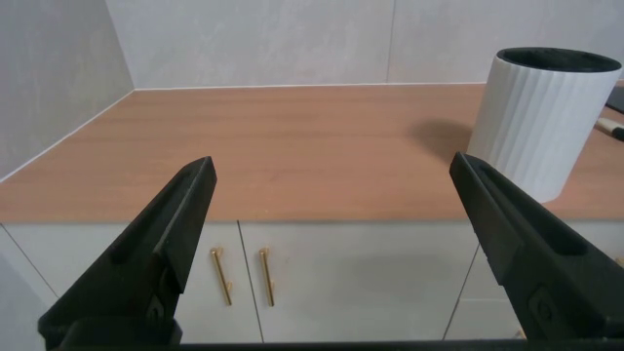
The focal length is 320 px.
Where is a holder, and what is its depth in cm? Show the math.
Position in the image: (546, 117)
Edge pixels: (487, 84), (588, 136)
Apparent size = √((588 − 487)² + (136 − 84)²) = 114 px
Physical size ≈ 14.8 cm
Depth = focal length × physical size ÷ apparent size = 320 × 14.8 ÷ 114 = 41.5 cm
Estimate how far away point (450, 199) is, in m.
0.481
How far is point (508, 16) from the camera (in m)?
0.842
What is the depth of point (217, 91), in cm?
92.7
